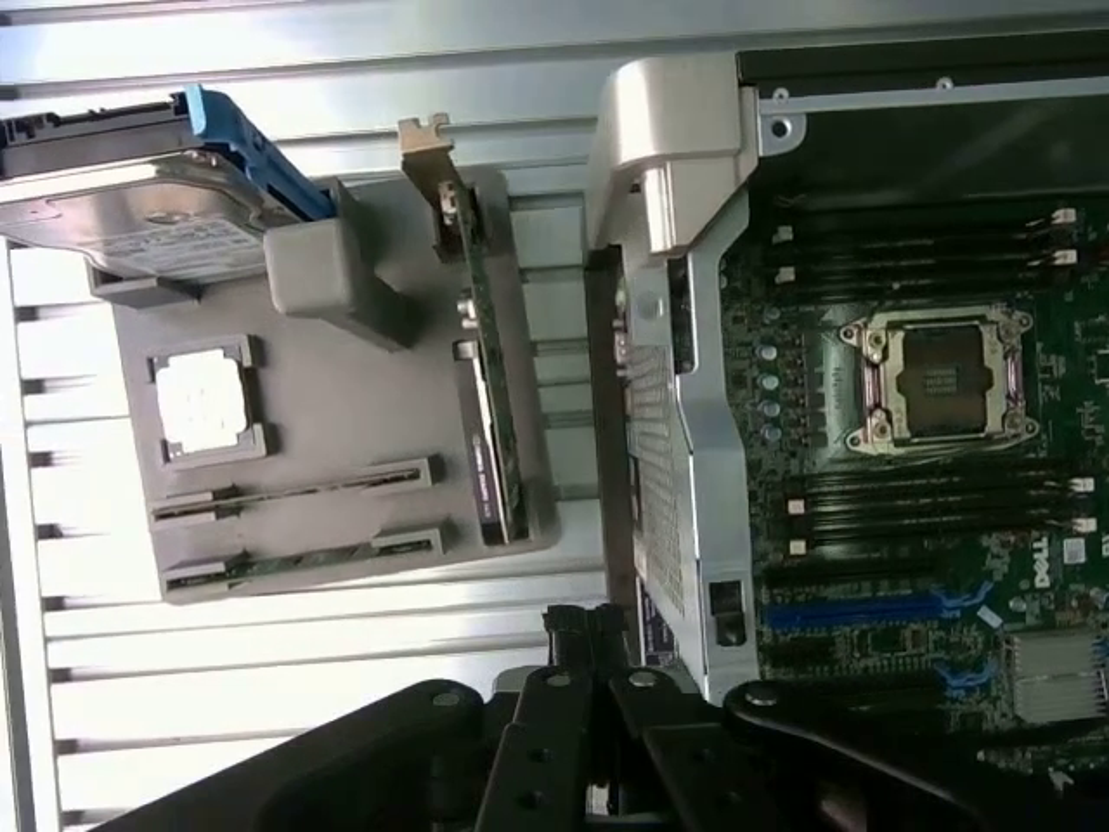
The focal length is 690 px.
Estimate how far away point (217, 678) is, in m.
0.370
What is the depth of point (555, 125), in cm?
36.8
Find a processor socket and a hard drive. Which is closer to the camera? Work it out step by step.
Processor socket: pixel (941, 368), depth ~ 35.6 cm
Hard drive: pixel (170, 189), depth ~ 22.9 cm
Comparison: 22.9 < 35.6
Answer: hard drive
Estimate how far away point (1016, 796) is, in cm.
7.7
